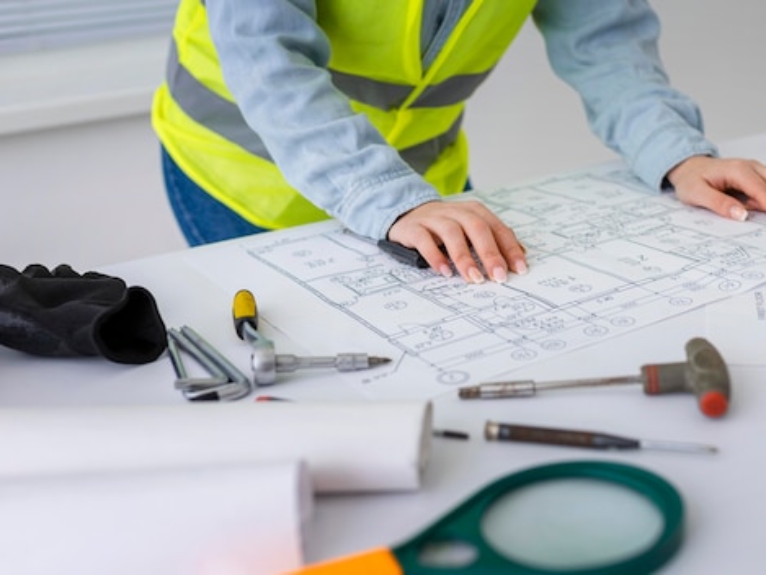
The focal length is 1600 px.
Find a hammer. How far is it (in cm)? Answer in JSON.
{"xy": [650, 378], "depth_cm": 131.1}
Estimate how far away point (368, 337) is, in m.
1.449
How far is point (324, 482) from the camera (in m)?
1.175
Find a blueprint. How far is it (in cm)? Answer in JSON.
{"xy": [570, 275], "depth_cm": 159.2}
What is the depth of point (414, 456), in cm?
117.6
